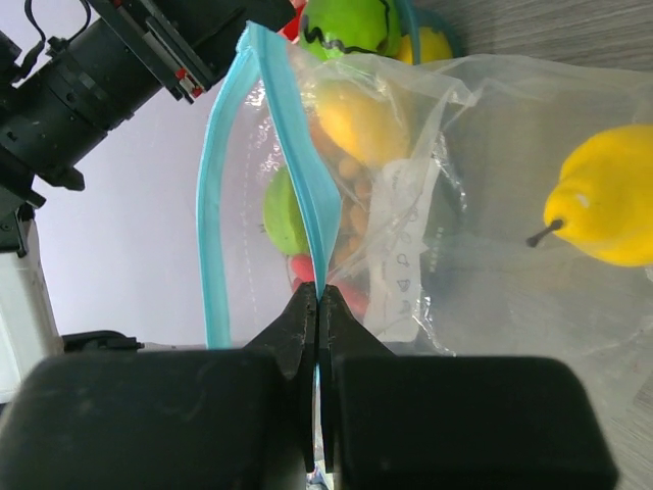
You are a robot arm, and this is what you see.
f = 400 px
### Could you estimate how far pixel (x=4, y=166) is from the camera in mm?
264 millimeters

### Estimate the real-world distance between pixel (x=178, y=31) and pixel (x=513, y=143). (Unit: mm)
251 millimeters

### Distance of pixel (x=93, y=199) from camera < 2000 millimeters? Reply YES or NO.
YES

### Pixel (x=503, y=316): how much farther than pixel (x=575, y=85) in mm?
72 millimeters

